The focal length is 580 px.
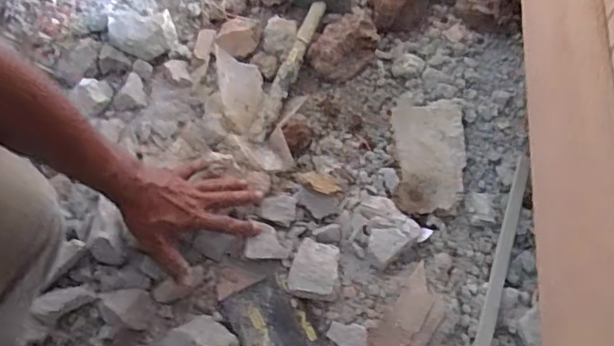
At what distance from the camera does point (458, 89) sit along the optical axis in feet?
2.796

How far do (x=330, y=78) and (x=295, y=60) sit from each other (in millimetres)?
59

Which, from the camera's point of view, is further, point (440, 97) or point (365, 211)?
point (440, 97)

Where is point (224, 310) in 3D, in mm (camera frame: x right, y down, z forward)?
(-97, 163, 687)

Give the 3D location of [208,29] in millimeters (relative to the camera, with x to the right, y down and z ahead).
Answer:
(-149, -217, 907)

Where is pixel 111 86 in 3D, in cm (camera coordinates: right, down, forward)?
(-27.9, -12.4, 85.9)

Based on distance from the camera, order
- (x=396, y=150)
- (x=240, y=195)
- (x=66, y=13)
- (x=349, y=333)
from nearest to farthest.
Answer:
(x=349, y=333), (x=240, y=195), (x=396, y=150), (x=66, y=13)

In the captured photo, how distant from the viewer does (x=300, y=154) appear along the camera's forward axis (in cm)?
79.3

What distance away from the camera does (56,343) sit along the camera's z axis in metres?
0.675

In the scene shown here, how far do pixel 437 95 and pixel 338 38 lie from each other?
0.545ft

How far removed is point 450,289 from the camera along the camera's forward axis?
695mm

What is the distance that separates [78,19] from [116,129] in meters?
0.203

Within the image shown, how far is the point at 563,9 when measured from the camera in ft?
2.863

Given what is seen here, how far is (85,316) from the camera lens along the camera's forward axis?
0.689 metres

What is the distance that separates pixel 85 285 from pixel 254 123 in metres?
0.298

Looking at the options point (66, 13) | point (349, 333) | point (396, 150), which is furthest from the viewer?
point (66, 13)

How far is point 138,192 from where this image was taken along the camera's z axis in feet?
2.019

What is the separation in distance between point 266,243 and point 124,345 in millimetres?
201

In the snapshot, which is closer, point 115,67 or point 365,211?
point 365,211

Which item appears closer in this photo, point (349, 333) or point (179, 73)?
point (349, 333)

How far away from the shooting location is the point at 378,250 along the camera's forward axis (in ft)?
2.254

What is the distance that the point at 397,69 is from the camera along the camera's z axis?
87.2cm

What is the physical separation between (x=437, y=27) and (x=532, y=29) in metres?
0.161
